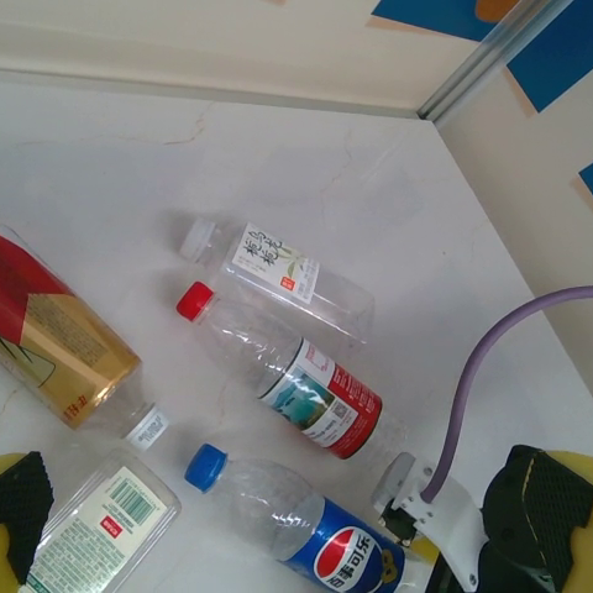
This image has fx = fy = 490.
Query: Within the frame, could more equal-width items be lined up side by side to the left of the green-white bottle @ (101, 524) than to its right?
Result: no
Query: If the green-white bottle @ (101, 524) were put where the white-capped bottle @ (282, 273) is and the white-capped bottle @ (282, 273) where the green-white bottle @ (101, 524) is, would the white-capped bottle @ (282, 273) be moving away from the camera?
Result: no
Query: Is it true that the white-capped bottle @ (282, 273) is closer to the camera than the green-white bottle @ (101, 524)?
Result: no
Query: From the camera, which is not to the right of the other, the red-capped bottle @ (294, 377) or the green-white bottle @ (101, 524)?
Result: the green-white bottle
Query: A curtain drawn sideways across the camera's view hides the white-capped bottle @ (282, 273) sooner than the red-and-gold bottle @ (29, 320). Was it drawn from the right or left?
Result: right
